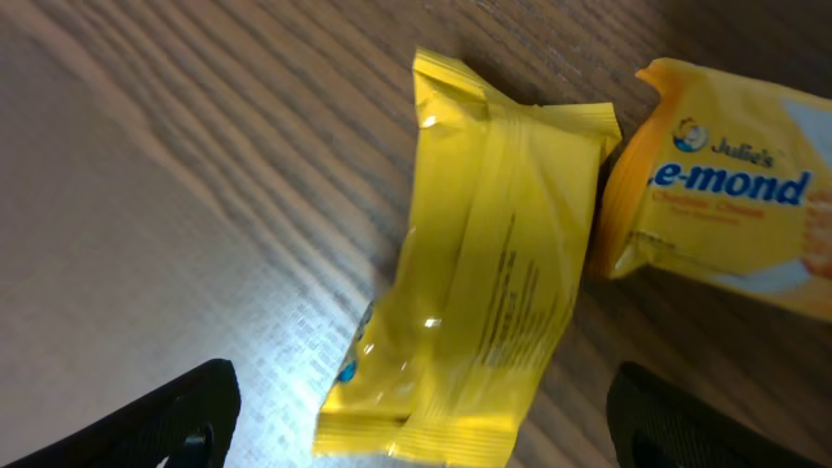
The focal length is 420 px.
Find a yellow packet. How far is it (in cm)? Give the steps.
Position in the image: (429, 401)
Endpoints: (400, 259), (572, 306)
Size in pixels = √((572 - 400)² + (306 - 259)²) = 178 px
Actual size ≈ 4.7 cm
Distance from the camera = focal length · actual size / size in pixels = 420 · 4.7 / 178 = 11.1 cm
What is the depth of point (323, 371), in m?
0.149
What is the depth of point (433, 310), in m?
0.110
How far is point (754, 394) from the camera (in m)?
0.130
